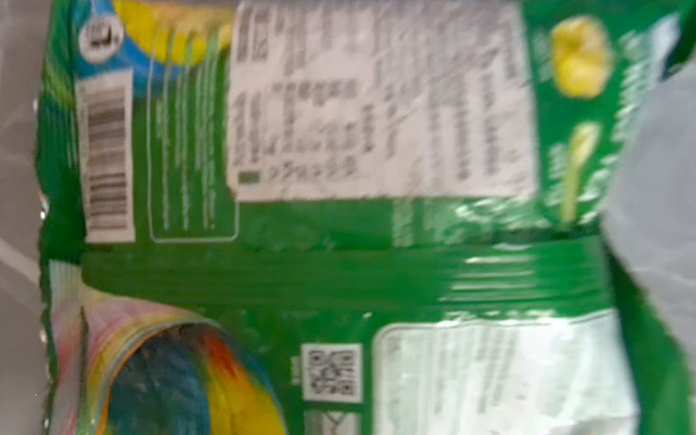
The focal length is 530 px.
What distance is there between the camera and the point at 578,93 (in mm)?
117

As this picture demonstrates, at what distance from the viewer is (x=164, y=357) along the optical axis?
0.11 m

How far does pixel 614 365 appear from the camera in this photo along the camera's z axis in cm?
12.0

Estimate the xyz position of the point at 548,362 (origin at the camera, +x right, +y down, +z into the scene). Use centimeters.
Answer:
(3.9, 2.8, 11.6)

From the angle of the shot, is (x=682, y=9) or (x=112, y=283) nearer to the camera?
(x=112, y=283)

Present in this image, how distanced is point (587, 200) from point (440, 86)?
0.116 feet

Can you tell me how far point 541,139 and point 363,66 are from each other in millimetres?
37

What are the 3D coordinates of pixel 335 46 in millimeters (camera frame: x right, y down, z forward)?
(-4, -33, 115)

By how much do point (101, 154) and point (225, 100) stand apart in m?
0.03

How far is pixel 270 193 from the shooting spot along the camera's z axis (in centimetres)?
10.7

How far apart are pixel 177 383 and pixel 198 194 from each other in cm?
3.8

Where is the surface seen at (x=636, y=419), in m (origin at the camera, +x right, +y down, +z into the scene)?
(0.057, 0.040, 0.122)

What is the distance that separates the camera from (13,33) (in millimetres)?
133

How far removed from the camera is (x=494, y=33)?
11.9 cm

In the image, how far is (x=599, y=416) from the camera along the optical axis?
4.73 inches

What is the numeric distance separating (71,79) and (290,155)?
0.05 m

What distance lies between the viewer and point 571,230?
116 mm

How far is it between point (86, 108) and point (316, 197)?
5.3 centimetres

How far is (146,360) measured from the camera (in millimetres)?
106

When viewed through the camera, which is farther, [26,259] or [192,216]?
[26,259]

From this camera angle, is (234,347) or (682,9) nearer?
(234,347)
